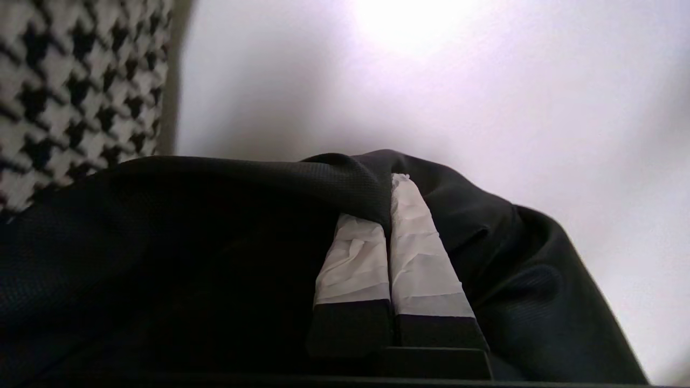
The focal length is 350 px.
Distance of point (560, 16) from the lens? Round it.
25 centimetres.
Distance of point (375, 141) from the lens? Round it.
30 centimetres.
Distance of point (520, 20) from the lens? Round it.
25 centimetres.
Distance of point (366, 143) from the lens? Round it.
29 centimetres.
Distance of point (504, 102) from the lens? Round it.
28 centimetres.
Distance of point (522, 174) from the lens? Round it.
30 centimetres.
